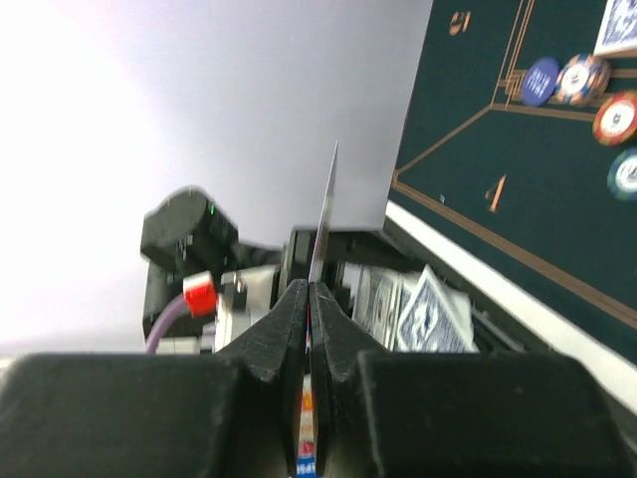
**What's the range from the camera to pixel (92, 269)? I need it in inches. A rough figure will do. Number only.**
27

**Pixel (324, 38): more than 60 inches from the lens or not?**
No

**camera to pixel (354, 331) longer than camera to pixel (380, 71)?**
No

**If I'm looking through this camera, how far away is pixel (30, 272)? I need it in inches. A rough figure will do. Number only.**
26

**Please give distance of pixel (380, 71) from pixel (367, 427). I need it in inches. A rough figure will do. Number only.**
29

